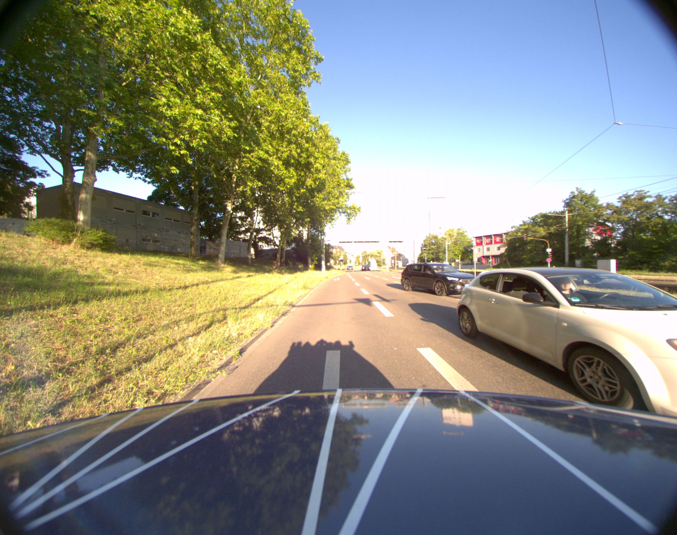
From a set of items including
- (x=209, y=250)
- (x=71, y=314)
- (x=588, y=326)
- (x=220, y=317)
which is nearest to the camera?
(x=588, y=326)

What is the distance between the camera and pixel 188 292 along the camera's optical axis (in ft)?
31.9

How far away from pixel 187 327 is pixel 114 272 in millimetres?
6203

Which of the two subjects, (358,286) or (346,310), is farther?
(358,286)

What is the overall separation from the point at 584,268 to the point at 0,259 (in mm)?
59366

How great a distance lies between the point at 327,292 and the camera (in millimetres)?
15310

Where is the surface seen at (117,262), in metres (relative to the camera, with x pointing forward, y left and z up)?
(10.80, 10.08, 0.33)

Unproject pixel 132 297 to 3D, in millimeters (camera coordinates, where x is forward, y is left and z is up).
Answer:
(7154, 6243, -833)

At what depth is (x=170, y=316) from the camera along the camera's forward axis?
6682 mm

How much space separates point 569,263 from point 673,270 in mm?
17794

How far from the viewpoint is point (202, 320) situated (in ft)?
22.3

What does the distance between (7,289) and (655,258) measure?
5485 cm

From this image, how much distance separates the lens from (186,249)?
3019 centimetres

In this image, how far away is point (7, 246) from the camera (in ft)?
26.3

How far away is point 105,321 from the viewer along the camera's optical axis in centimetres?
540

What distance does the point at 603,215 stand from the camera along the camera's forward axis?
118 feet

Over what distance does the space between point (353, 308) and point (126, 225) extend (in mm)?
27246

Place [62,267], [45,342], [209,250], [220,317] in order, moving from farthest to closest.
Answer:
[209,250] > [62,267] > [220,317] > [45,342]

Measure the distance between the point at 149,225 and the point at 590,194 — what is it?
66.8 m

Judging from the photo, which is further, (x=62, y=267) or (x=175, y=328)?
(x=62, y=267)

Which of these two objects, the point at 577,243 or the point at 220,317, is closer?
the point at 220,317

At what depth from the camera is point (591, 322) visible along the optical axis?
2.68m

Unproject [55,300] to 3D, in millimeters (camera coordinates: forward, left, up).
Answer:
(5582, 6681, -707)
